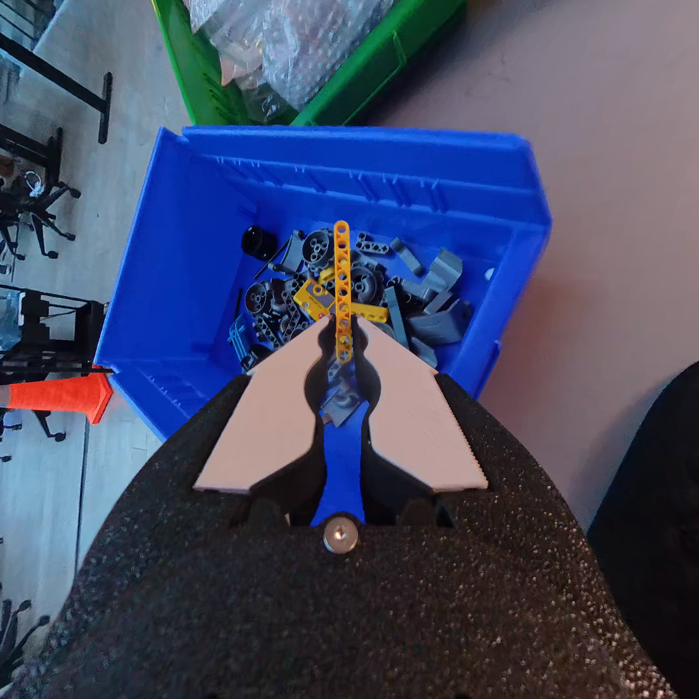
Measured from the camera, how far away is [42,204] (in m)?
2.390

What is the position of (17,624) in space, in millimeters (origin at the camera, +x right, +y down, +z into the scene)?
(-2614, 2167, 2307)

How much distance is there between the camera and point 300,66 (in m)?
0.200

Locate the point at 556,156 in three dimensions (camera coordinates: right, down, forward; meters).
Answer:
(0.133, -0.124, 0.188)

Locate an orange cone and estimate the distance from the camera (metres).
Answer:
(56,393), 1.777 metres

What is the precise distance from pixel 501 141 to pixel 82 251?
3238 millimetres

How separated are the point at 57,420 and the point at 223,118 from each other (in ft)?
10.323

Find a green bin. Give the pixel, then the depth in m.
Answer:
[363,87], 0.222 m

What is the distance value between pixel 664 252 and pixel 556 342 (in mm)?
69

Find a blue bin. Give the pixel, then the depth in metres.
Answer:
(181,234), 0.276 metres

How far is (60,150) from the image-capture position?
282.4 cm

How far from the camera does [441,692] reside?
3.7 centimetres

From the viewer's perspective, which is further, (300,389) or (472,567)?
(300,389)

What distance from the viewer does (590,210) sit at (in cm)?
17.7

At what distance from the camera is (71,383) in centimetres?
184.1

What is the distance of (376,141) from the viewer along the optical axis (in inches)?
5.47

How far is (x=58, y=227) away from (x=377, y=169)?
3.793 meters

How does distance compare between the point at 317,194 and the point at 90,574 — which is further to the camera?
the point at 317,194

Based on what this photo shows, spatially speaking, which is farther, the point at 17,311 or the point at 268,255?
the point at 17,311
